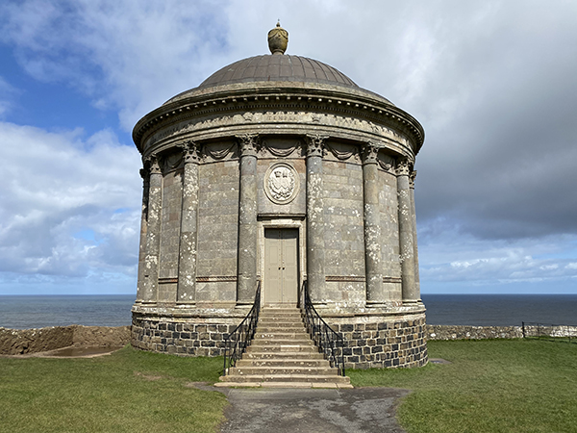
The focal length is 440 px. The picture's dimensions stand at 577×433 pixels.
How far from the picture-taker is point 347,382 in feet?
34.5

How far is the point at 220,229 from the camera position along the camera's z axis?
48.7ft

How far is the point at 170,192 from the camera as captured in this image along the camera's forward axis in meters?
16.4

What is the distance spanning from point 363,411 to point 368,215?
780 cm

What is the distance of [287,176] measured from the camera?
14906mm

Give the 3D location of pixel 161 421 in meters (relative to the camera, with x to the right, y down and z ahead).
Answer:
(-2.05, 3.30, 7.08)

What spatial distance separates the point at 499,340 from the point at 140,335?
1772 centimetres

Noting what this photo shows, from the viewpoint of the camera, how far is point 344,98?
14805 mm

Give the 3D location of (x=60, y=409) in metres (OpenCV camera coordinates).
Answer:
(-3.87, 3.27, 7.47)

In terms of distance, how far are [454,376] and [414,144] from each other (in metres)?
9.66

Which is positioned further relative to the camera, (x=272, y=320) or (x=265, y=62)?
(x=265, y=62)

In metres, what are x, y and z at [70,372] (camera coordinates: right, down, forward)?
(-5.49, 3.94, 11.09)

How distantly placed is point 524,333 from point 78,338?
2219 centimetres

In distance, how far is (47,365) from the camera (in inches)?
479

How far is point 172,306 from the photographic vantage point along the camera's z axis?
49.9 ft

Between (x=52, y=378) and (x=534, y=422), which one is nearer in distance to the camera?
(x=534, y=422)

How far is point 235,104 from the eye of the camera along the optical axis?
1482 centimetres

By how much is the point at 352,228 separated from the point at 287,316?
12.3 feet

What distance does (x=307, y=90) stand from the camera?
14445mm

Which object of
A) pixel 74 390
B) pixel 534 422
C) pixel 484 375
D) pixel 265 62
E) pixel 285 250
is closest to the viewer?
pixel 534 422

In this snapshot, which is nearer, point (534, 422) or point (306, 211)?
point (534, 422)

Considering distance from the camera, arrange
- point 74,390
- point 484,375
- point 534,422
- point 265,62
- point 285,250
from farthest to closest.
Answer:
1. point 265,62
2. point 285,250
3. point 484,375
4. point 74,390
5. point 534,422

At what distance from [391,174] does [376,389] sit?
9006 millimetres
